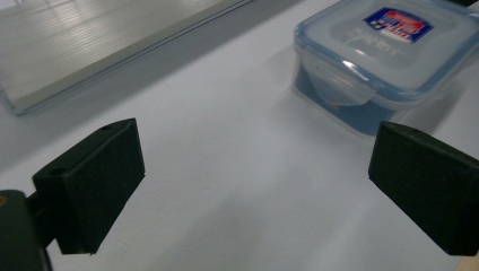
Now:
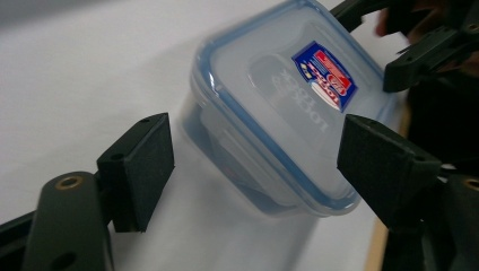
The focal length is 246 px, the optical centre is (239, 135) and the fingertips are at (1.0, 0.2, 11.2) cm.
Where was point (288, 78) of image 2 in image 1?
[360, 31]
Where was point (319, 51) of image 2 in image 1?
[389, 11]
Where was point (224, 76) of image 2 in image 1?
[312, 36]
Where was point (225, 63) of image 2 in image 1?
[313, 31]
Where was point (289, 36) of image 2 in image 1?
[362, 8]
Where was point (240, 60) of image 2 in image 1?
[323, 27]
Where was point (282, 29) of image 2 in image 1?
[356, 6]
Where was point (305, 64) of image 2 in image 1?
[376, 21]
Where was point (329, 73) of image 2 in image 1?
[399, 22]
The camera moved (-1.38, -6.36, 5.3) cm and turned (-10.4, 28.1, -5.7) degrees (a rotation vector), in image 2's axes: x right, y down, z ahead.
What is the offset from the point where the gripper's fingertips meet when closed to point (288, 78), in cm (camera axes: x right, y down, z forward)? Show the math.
Match in image 1: (360, 31)
Lens distortion: small
With the camera's turn undone = (360, 31) rotated by (10.4, -28.1, 5.7) degrees = (246, -4)
Disparity in y = -4 − 78 = -82 px
Pixels from centre = -4 − 135 = -139 px
Depth = (focal length × move down − pixels from centre × move ahead) ÷ disparity = (246 × (-6.36) − (-139) × 5.3) ÷ (-82) = (-1564.56 − (-736.7)) ÷ (-82) = -827.86 ÷ (-82) = 10.1 cm
Right of the camera = (x − centre x) × depth ÷ focal length = (288 − 239) × 10.1 ÷ 246 = 2.0 cm
Down from the camera = (y − centre y) × depth ÷ focal length = (78 − 135) × 10.1 ÷ 246 = -2.3 cm
From the fingertips = (right, down, depth) − fingertips = (2.0, -2.3, 10.1) − (1.0, 0.2, 11.2) = (1.0, -2.5, -1.1) cm
Between the fingers? no
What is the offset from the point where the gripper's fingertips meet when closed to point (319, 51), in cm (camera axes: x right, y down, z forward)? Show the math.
Match in image 1: (389, 11)
Lens distortion: small
With the camera's turn undone = (389, 11) rotated by (10.4, -28.1, 5.7) degrees = (272, -15)
Disparity in y = -15 − 51 = -66 px
Pixels from centre = -15 − 135 = -150 px
Depth = (focal length × move down − pixels from centre × move ahead) ÷ disparity = (246 × (-6.36) − (-150) × 5.3) ÷ (-66) = (-1564.56 − (-795)) ÷ (-66) = -769.56 ÷ (-66) = 11.7 cm
Right of the camera = (x − centre x) × depth ÷ focal length = (319 − 239) × 11.7 ÷ 246 = 3.8 cm
Down from the camera = (y − centre y) × depth ÷ focal length = (51 − 135) × 11.7 ÷ 246 = -4.0 cm
From the fingertips = (right, down, depth) − fingertips = (3.8, -4.0, 11.7) − (1.0, 0.2, 11.2) = (2.8, -4.2, 0.5) cm
Between the fingers? no
